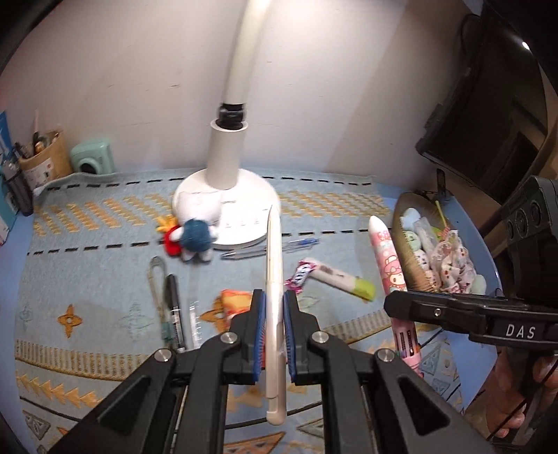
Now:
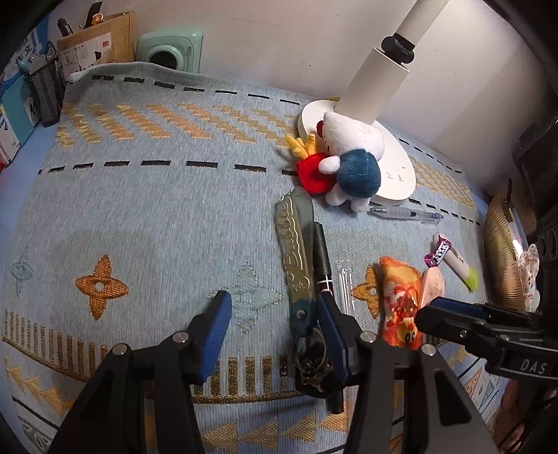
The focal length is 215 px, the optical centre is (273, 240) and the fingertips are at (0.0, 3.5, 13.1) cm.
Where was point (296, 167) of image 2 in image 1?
[164, 239]
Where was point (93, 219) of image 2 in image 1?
[63, 285]
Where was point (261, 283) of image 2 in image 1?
[142, 314]
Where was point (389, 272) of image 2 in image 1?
[224, 301]
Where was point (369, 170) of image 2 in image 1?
[194, 234]
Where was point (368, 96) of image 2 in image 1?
[218, 164]
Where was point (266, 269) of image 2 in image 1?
[146, 305]
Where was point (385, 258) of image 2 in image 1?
[224, 291]
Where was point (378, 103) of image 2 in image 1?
[229, 166]
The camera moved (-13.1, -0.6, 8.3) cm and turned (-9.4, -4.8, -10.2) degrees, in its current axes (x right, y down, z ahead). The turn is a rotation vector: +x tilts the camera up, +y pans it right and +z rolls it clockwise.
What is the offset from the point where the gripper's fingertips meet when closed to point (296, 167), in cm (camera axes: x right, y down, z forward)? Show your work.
Same point in image 1: (164, 239)
Lens distortion: too large to triangulate
Estimated depth ≈ 17.0 cm
Right of the camera ≈ 1.9 cm
Down from the camera ≈ -6.0 cm
From the fingertips = (right, down, depth) - fingertips = (1.9, -6.0, 17.0) - (0.0, 3.5, 13.1) = (1.9, -9.5, 3.9) cm
Would the fingertips close on that exact spot? no
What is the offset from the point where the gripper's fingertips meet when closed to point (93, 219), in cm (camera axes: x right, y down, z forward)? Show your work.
Same point in image 1: (63, 285)
Lens distortion: too large to triangulate
Estimated depth ≈ 11.8 cm
Right of the camera ≈ -13.5 cm
Down from the camera ≈ -1.6 cm
From the fingertips = (right, down, depth) - fingertips = (-13.5, -1.6, 11.8) - (0.0, 3.5, 13.1) = (-13.5, -5.1, -1.3) cm
Would the fingertips close on that exact spot? no
